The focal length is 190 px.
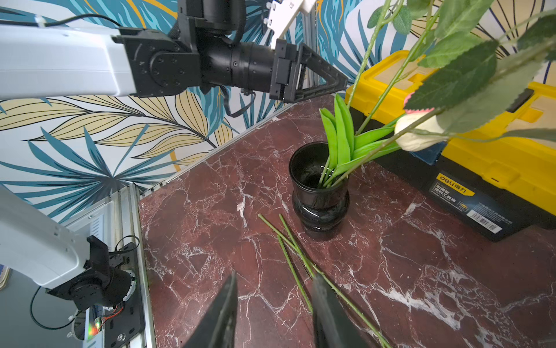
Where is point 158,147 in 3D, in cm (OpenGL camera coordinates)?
(-36.2, 6.9, -61.7)

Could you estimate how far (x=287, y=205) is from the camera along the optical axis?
474 millimetres

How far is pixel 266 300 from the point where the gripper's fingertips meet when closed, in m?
0.323

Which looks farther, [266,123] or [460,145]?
[266,123]

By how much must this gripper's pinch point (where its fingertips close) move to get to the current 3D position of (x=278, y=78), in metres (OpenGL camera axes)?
(0.006, 0.160, -0.153)

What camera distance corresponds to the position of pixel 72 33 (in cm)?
18.6

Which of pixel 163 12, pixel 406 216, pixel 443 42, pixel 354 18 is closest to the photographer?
pixel 443 42

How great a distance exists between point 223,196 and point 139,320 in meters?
0.286

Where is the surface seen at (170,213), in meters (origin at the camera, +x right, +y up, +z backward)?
(-0.281, -0.108, -0.536)

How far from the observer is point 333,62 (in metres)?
0.661

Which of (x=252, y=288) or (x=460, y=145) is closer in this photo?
(x=460, y=145)

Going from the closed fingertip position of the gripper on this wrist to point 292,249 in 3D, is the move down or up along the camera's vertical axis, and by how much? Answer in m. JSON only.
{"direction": "down", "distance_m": 0.103}

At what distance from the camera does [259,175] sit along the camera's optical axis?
0.549 meters

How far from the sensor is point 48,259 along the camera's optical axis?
275 mm

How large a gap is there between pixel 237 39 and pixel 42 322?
0.666m

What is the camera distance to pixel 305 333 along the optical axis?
0.327 meters

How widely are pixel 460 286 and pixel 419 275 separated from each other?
2.22 inches

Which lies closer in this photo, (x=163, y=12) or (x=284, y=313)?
(x=284, y=313)

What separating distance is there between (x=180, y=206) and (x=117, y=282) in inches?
7.91

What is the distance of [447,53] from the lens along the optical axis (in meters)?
0.186

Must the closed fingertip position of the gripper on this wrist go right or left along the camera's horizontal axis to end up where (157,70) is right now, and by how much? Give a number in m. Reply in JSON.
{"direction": "left", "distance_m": 0.131}

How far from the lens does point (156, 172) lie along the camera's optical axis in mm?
662

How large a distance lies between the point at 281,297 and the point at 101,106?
58.9 centimetres

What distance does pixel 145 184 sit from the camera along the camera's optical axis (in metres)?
0.668

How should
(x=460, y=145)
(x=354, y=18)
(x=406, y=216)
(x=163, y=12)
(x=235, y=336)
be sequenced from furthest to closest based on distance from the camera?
(x=354, y=18) → (x=163, y=12) → (x=406, y=216) → (x=235, y=336) → (x=460, y=145)

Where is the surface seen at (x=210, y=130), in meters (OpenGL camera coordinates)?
(-0.217, 0.133, -0.678)

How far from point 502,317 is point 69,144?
921 mm
